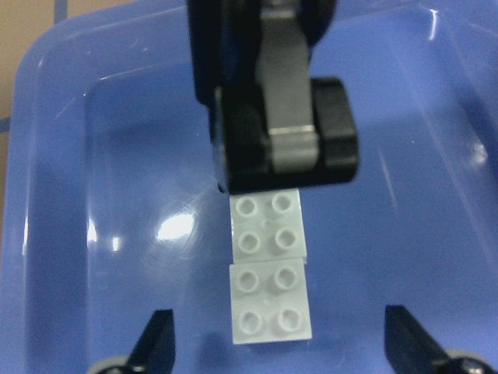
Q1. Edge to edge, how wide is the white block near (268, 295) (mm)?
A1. 31 mm

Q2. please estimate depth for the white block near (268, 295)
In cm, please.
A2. 14.6 cm

